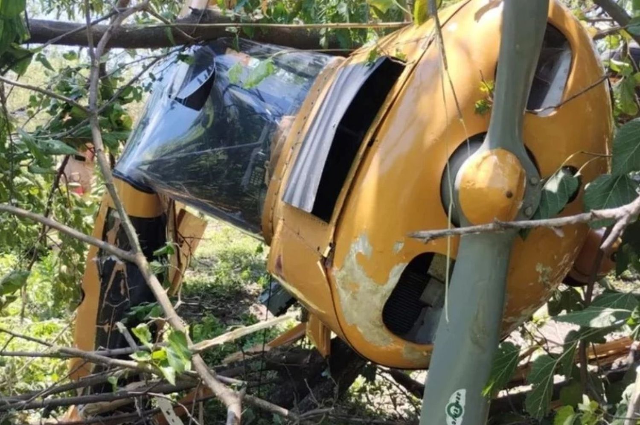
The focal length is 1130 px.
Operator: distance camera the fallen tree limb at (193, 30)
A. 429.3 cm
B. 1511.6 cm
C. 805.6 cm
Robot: A
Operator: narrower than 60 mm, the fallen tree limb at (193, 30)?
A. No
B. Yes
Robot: A
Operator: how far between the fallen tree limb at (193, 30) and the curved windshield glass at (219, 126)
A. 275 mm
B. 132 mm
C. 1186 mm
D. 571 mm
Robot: D
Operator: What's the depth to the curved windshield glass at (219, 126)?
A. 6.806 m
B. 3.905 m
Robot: B
